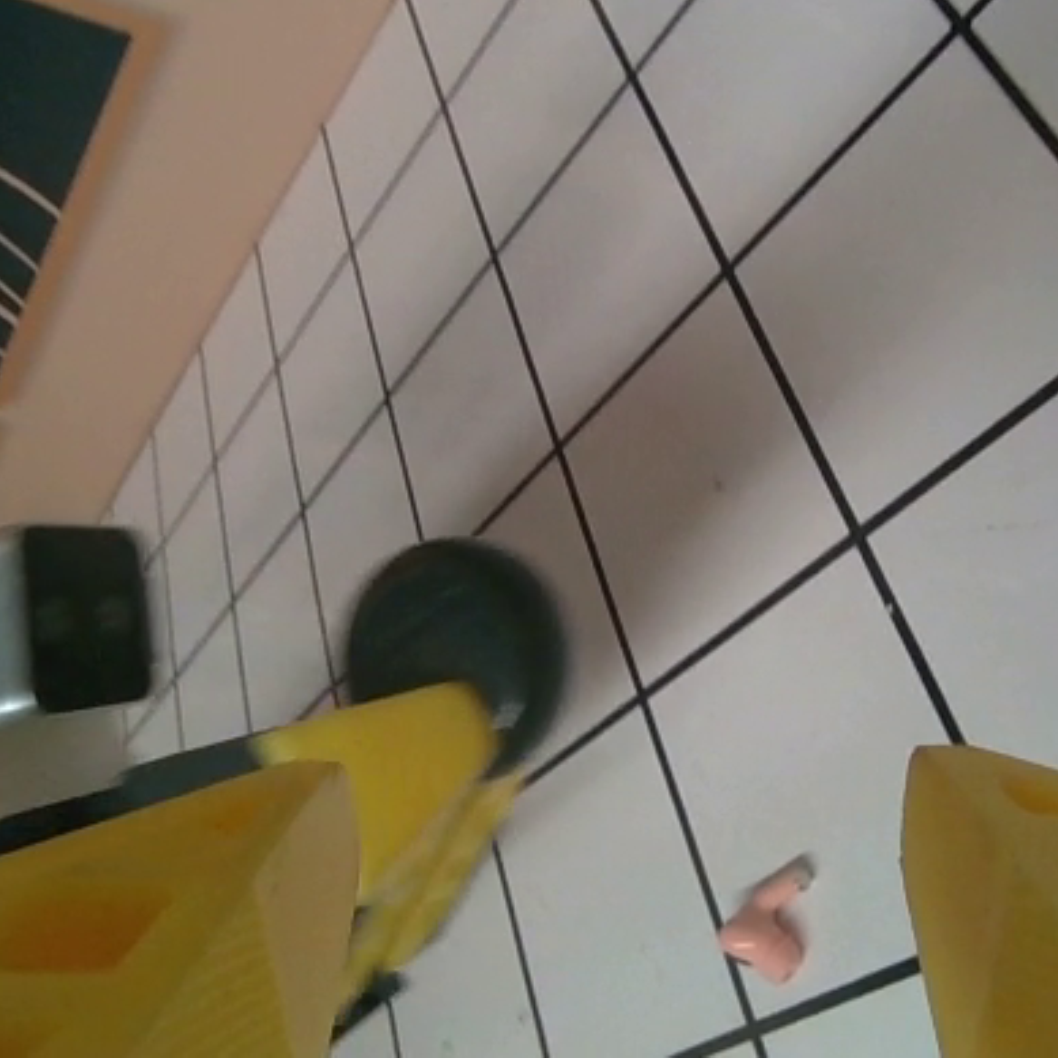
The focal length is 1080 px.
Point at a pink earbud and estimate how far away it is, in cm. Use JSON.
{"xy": [768, 926], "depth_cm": 28.9}
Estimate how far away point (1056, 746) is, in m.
0.243
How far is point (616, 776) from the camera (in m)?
0.355
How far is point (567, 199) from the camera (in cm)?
42.2
